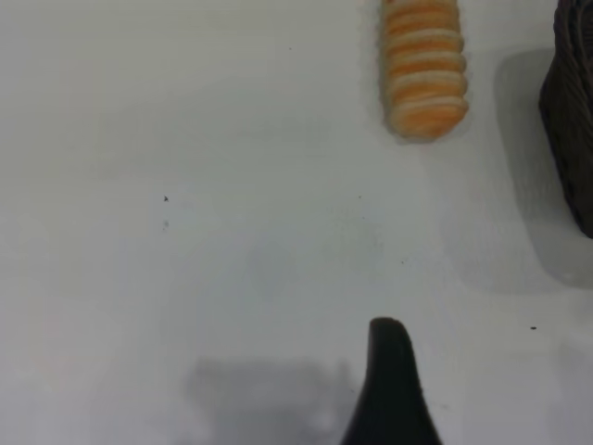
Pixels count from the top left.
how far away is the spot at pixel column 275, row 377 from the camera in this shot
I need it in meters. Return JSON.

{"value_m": 0.416}

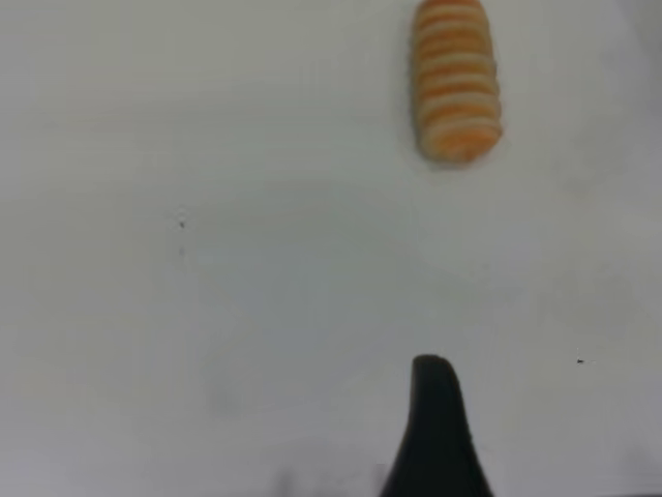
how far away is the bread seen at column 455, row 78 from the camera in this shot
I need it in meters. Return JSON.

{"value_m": 0.468}

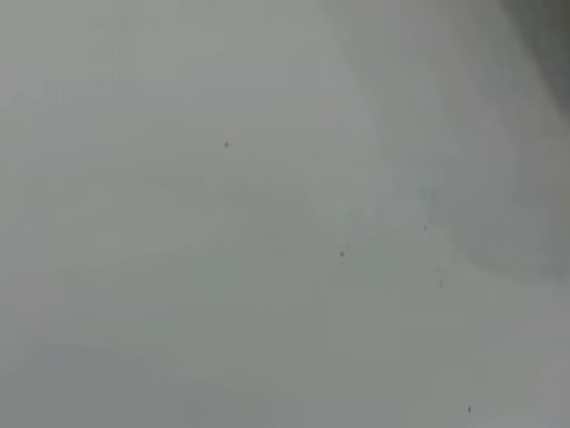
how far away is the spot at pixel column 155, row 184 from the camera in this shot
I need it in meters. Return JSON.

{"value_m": 0.493}

